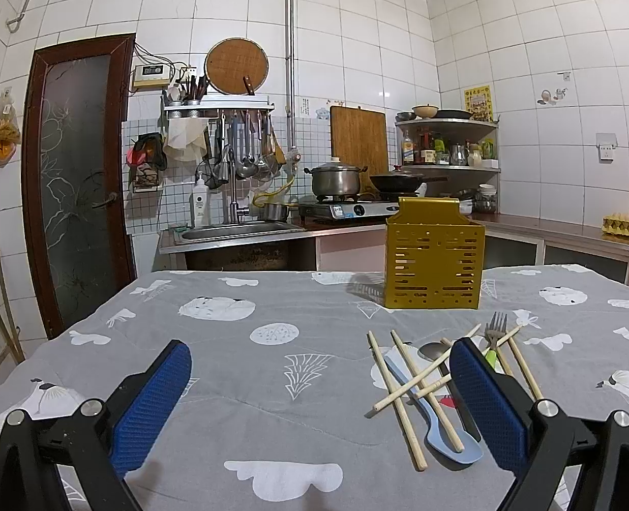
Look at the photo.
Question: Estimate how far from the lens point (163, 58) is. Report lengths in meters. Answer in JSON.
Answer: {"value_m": 1.30}

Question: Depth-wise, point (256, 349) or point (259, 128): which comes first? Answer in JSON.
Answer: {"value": "point (256, 349)"}

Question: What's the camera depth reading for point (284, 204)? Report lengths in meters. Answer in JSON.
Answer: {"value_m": 1.65}

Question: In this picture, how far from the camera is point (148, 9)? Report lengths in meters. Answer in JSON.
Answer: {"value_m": 1.18}

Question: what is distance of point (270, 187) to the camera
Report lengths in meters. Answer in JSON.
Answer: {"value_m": 1.69}

